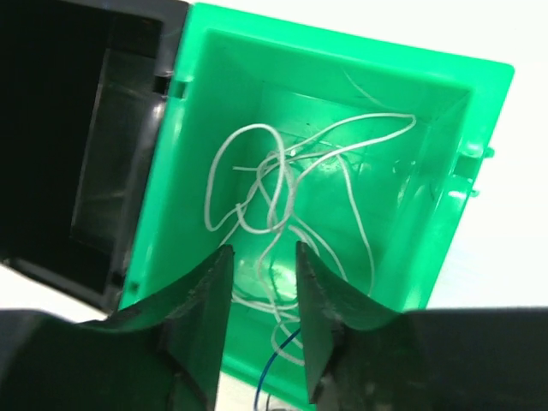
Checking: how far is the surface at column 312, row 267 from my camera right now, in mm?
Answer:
Around 110 mm.
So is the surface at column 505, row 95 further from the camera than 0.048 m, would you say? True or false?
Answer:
True.
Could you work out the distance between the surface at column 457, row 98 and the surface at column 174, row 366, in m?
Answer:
roughly 0.128 m
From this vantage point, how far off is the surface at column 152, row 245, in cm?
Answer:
15.1 cm.
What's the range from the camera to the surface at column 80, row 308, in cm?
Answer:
Depth: 26.0 cm.
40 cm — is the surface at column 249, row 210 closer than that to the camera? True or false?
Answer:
True.
